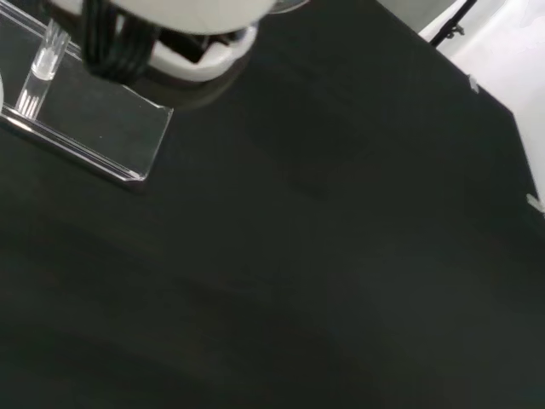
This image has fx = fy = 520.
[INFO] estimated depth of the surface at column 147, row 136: 44 cm
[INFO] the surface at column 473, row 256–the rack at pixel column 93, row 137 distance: 48 cm
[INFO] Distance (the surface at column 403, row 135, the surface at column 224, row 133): 31 cm
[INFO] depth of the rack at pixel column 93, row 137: 41 cm
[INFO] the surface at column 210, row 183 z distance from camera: 46 cm
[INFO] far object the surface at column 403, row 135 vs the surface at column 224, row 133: The surface at column 403, row 135
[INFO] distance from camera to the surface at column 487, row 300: 63 cm
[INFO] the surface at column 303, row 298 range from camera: 45 cm
